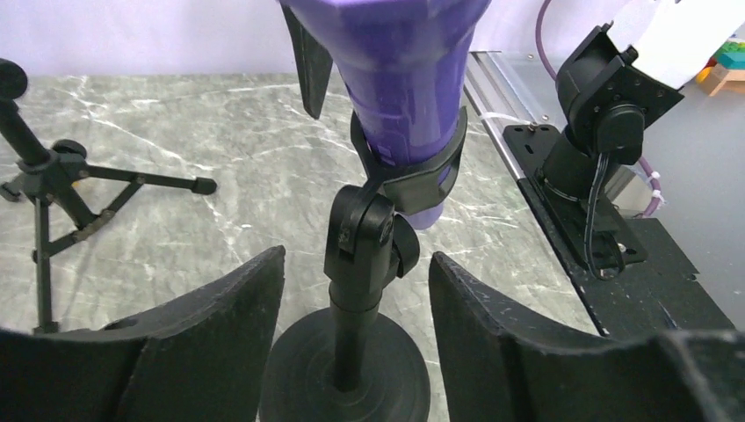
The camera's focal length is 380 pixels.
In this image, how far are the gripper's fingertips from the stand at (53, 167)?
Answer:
0.240 metres
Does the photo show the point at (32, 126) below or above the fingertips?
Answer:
above
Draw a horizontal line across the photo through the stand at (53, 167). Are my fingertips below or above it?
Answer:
below
